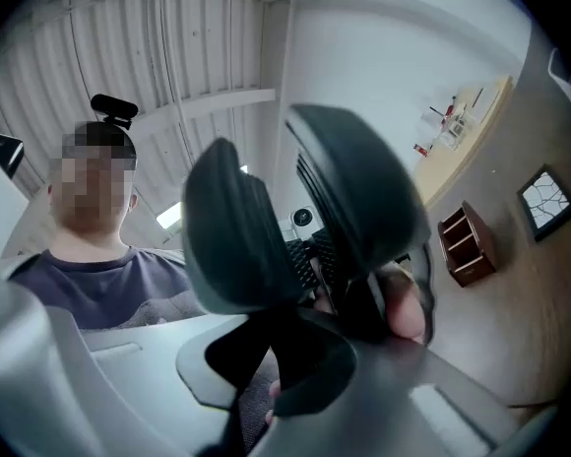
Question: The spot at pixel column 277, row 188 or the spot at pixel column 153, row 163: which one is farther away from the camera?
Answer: spot at pixel column 277, row 188

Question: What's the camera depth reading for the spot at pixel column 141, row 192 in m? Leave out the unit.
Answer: 1.26

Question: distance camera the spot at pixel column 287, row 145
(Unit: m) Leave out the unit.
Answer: 2.14

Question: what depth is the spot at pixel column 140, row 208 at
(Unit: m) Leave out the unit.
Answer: 1.34

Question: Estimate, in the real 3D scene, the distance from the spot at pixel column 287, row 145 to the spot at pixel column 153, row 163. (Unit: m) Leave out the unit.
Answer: 1.85

